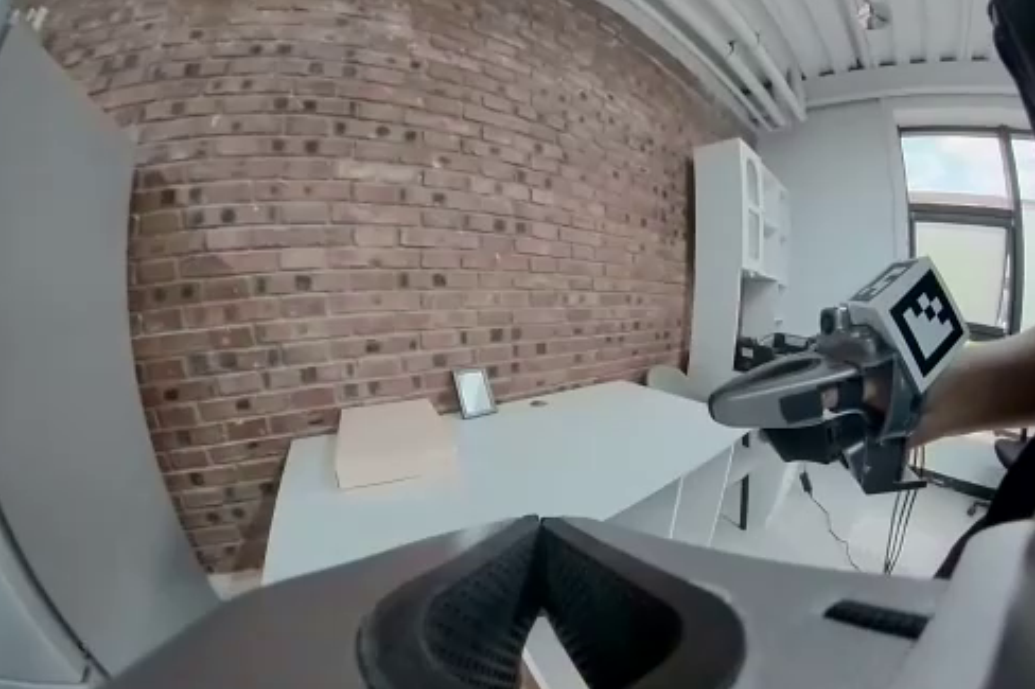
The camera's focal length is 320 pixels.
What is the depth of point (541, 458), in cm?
67.7
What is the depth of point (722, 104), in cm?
163.9
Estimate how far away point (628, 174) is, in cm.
122.3
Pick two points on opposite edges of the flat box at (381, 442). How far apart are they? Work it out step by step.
Physical span: about 23.6 cm
Endpoints: (335, 450), (451, 432)
Span in the image = sqrt((451 - 335)^2 + (450 - 432)^2) = 117 px
